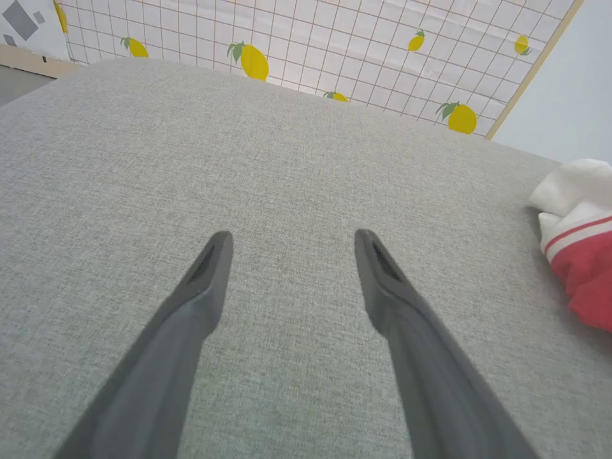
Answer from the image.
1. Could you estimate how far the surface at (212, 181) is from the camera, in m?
The camera is separated from the surface at (212, 181) by 0.211 m.
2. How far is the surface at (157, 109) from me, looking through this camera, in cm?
Seen from the camera, the surface at (157, 109) lies at a depth of 26.5 cm.
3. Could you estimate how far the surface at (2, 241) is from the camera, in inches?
From where the picture was taken, the surface at (2, 241) is about 5.9 in away.
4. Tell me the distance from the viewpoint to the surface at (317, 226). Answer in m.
The distance from the camera to the surface at (317, 226) is 0.203 m.
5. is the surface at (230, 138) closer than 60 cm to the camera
yes
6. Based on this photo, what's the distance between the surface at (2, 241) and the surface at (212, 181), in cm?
Measured in 3D, the distance from the surface at (2, 241) to the surface at (212, 181) is 12.3 cm.
